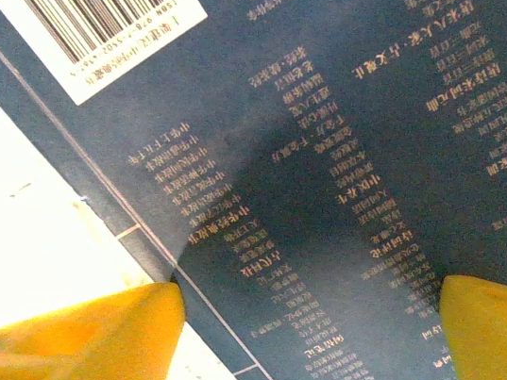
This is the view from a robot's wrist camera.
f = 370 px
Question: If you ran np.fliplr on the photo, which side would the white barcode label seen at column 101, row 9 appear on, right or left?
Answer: right

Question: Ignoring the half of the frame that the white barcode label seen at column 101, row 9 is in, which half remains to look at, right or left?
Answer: right

